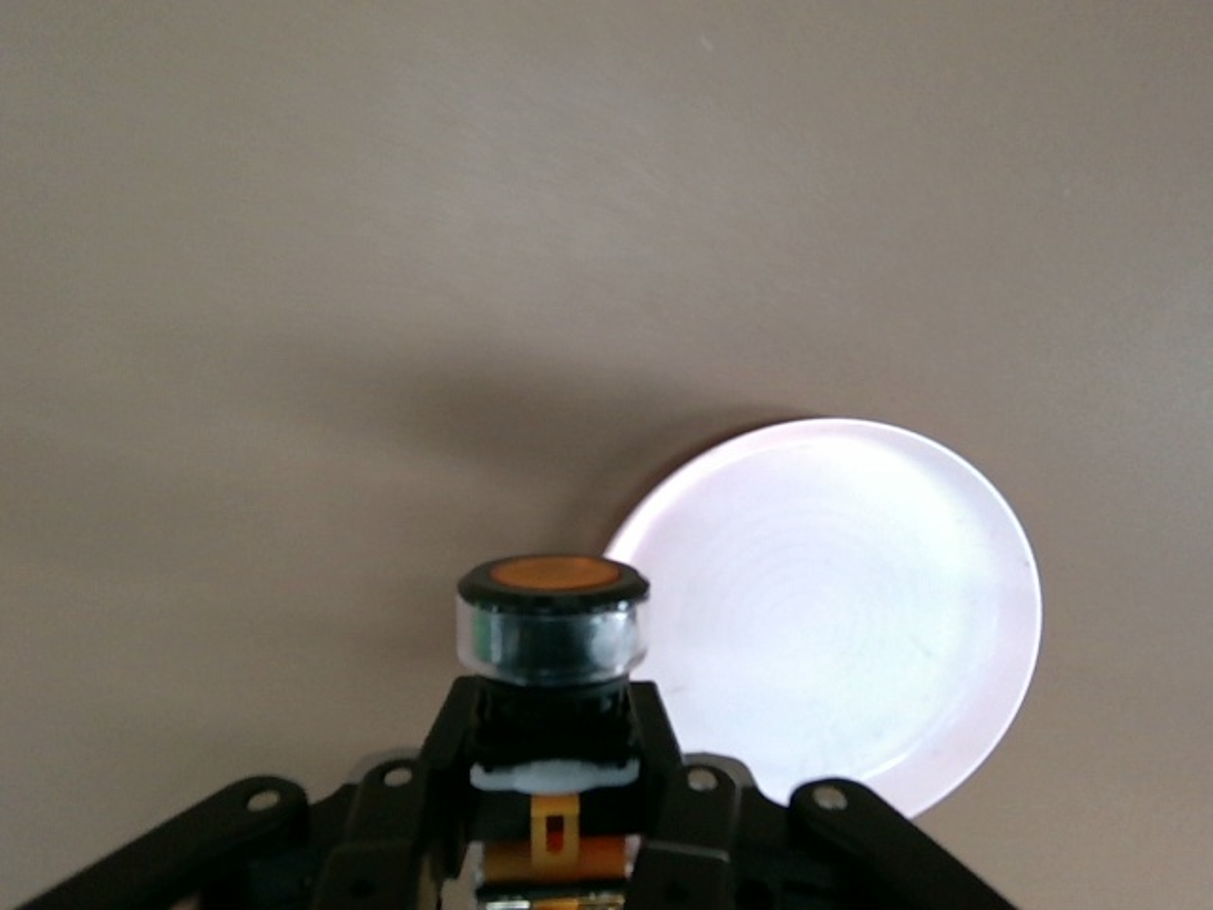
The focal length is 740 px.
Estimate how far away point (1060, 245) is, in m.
0.283
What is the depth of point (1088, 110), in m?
0.273
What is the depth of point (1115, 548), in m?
0.312
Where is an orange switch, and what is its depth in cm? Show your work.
Pixel: (554, 628)
Opposite edges: (457, 621), (643, 621)
Size in pixels = 643 - 457 = 186 px
Physical size ≈ 3.4 cm
Distance = focal length · physical size / size in pixels = 740 · 3.4 / 186 = 13.5 cm
